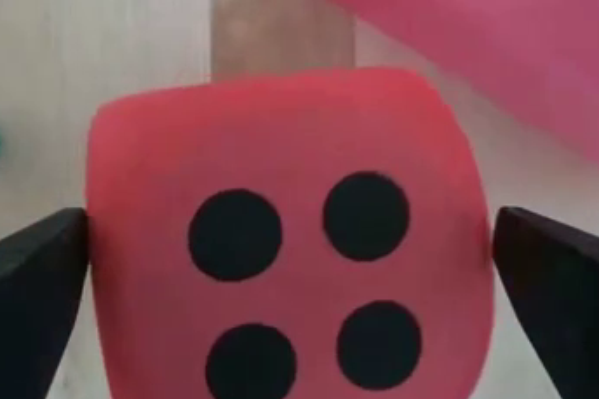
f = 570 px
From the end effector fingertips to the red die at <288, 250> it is 1 centimeter.
